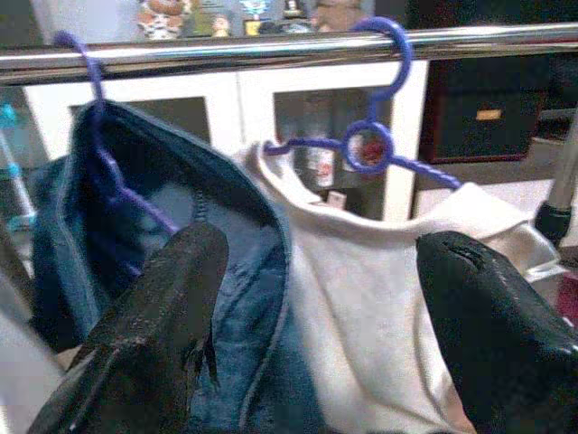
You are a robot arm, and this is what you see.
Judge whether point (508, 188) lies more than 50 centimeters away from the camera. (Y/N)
Y
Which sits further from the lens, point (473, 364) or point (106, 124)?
point (106, 124)
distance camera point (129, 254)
26.7 centimeters
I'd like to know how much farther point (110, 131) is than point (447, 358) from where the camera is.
15.3 centimeters
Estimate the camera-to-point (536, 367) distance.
5.9 centimeters
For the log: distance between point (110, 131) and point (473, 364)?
23.9 centimeters
